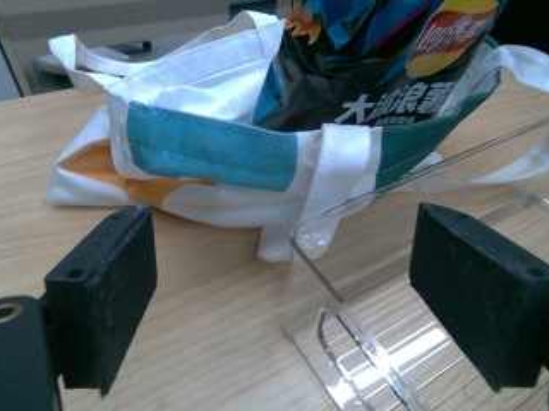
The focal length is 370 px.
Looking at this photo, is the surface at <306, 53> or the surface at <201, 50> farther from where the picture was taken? surface at <201, 50>
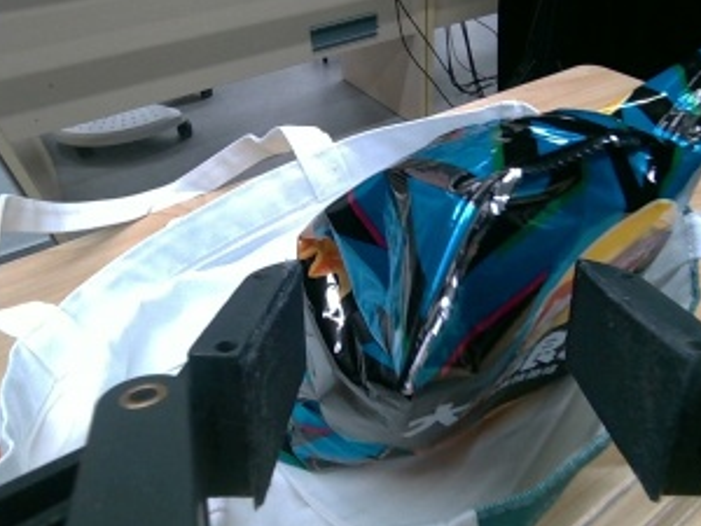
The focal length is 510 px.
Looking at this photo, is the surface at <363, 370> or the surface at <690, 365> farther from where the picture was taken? surface at <363, 370>
